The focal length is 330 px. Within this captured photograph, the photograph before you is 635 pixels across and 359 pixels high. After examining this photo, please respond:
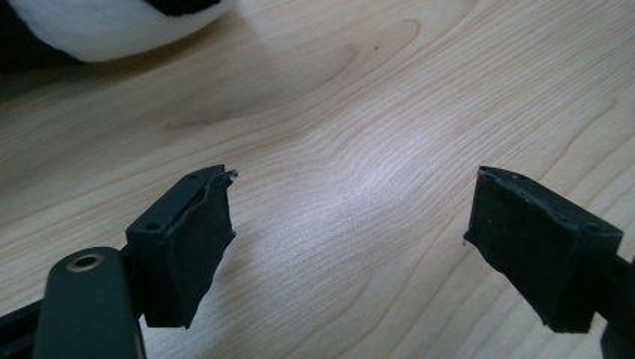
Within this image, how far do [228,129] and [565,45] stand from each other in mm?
183

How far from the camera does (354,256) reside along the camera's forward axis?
0.116m

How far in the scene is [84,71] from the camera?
0.482ft

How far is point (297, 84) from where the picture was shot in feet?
0.493

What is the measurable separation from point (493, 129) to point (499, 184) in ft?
0.250

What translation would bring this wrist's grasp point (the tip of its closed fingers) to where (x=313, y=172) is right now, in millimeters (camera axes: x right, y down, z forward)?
(-11, -5, 19)

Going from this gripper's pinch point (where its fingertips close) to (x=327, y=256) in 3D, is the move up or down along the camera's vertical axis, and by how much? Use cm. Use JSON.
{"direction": "down", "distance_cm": 2.5}

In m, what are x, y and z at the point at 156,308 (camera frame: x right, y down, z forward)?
(-0.034, 0.027, 0.068)

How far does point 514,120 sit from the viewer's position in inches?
5.86

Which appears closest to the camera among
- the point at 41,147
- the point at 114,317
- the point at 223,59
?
the point at 114,317

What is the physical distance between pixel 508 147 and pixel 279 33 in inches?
4.79

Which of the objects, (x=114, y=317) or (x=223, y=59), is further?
(x=223, y=59)

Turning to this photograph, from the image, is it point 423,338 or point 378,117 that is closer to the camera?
point 423,338

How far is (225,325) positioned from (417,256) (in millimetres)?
69

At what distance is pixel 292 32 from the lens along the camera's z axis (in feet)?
0.546

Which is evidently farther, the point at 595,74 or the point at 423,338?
the point at 595,74

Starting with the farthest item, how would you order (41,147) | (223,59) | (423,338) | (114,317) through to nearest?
(223,59)
(41,147)
(423,338)
(114,317)

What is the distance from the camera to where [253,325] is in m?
0.104

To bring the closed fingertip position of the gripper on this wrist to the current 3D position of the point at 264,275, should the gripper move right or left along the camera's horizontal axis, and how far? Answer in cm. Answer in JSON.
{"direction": "left", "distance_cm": 2.8}

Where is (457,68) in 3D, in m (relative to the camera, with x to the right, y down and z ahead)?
(0.070, -0.056, 0.162)

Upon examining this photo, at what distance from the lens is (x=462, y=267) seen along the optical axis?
116 millimetres

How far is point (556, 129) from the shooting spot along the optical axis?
14.8 centimetres

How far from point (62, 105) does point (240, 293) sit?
0.370ft

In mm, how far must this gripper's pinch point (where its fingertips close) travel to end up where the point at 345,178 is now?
18

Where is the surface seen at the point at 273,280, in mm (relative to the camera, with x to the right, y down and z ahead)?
(-15, 34, 110)

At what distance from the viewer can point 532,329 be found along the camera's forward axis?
0.108 metres

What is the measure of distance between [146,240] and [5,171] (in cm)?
10.5
